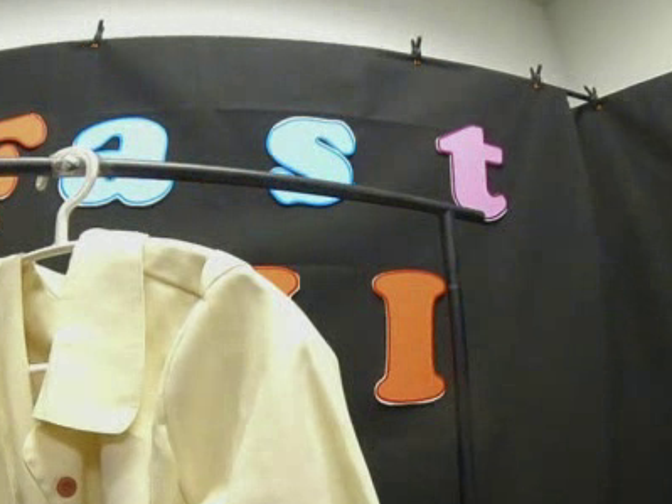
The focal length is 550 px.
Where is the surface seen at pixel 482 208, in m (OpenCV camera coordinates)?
(0.345, -0.131, 1.261)

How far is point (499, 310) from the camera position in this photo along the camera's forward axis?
3.912 ft

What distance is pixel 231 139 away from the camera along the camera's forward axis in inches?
45.39

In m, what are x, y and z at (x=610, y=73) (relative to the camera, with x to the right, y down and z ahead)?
(0.973, -0.829, 1.727)

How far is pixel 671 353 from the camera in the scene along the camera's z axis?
3.582 ft

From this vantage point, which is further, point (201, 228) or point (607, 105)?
point (607, 105)

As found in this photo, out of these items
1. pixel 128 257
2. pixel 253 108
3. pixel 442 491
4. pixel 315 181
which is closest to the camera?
pixel 128 257

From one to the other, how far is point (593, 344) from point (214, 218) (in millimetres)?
970

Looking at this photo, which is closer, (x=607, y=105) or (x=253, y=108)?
(x=253, y=108)

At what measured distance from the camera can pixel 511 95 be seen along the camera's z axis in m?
1.414

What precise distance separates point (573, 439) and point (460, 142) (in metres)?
0.876

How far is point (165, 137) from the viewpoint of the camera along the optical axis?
3.697 feet

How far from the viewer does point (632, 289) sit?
122.4cm

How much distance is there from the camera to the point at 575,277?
128.0 cm

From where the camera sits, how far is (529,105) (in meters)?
1.437

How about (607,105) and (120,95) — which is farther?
(607,105)

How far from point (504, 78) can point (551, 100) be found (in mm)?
167

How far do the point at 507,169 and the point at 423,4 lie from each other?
74.8cm

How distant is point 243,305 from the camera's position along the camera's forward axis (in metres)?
0.338

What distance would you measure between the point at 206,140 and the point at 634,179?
3.451 ft

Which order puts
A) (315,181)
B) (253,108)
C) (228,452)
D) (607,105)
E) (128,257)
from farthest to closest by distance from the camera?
(607,105) > (253,108) > (315,181) > (128,257) > (228,452)

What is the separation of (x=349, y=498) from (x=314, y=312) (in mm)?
798

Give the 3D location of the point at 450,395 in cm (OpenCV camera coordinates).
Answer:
(25.3, 34.9, 111.4)
